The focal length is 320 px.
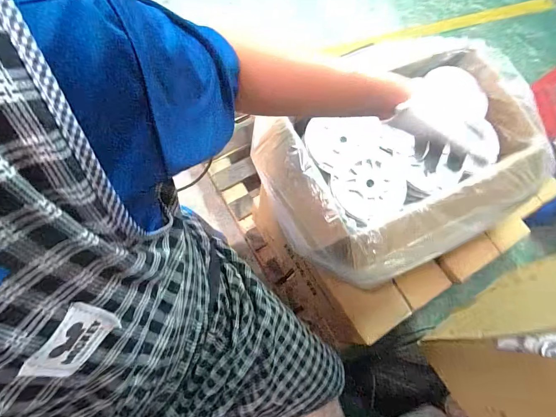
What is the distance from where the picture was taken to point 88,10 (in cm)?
14.6

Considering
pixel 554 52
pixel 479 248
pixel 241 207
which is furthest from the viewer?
pixel 554 52

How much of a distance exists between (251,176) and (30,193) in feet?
3.723

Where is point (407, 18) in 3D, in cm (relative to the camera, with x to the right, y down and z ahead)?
(70.2, -103.2, 174.9)

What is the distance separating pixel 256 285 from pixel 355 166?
275mm

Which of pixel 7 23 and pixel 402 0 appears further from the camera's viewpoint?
pixel 402 0

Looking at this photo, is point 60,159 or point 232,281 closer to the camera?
point 60,159

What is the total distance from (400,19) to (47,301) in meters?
2.092

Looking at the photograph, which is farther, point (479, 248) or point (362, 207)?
point (479, 248)

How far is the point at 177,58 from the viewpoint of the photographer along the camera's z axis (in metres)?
0.233

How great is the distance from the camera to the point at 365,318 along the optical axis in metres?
0.680

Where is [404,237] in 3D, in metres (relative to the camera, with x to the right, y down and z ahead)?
(0.220, 0.050, 0.559)

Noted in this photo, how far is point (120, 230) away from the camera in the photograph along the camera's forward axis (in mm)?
173

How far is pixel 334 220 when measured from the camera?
51.8 centimetres

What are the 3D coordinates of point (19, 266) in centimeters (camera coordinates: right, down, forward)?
(-11.4, 2.6, 14.2)

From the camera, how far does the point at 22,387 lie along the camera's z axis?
17.5cm

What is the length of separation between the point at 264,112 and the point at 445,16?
187.3 cm

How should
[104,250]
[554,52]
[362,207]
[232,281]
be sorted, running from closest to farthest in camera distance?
[104,250], [232,281], [362,207], [554,52]

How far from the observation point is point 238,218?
48.42 inches

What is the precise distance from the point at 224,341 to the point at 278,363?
0.113 meters

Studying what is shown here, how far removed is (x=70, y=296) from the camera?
0.560 ft

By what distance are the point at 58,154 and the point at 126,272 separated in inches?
3.40

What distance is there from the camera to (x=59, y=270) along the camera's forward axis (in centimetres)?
15.7
